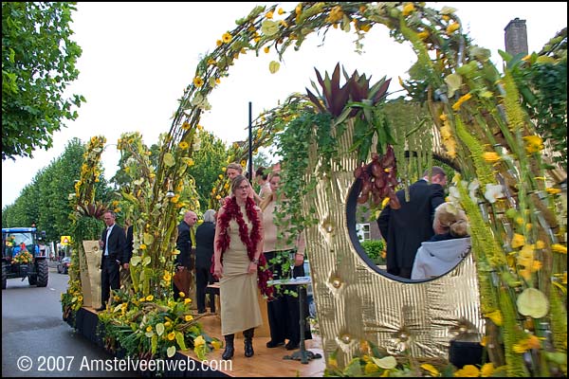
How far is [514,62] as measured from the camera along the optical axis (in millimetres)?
2740

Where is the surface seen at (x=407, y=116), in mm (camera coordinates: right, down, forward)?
(766, -458, 3301)

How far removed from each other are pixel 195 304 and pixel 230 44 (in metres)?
4.79

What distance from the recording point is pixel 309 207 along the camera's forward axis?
12.0ft

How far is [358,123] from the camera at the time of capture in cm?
347

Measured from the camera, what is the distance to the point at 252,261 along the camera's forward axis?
455cm

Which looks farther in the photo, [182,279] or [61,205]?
[61,205]

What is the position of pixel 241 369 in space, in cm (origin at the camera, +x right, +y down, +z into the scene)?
(-32, 134, 395)

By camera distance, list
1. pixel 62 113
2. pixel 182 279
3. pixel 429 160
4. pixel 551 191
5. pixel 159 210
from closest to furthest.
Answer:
pixel 551 191
pixel 429 160
pixel 159 210
pixel 182 279
pixel 62 113

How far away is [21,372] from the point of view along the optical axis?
17.6ft

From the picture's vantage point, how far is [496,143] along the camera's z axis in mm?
2723

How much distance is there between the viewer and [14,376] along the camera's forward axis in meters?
5.18

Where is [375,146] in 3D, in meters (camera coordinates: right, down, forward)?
(0.62, -0.30, 3.62)

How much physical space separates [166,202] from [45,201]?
3987cm

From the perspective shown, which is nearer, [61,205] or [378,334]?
[378,334]

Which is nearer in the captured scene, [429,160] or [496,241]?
[496,241]

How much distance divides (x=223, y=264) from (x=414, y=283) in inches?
71.9

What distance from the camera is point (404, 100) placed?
3.28 metres

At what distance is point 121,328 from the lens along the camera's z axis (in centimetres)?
556

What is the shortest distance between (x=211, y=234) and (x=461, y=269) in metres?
4.33

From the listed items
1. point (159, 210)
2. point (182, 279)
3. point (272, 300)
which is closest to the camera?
point (272, 300)

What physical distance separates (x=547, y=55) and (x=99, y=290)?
6.60 meters

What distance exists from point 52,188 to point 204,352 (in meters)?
38.0
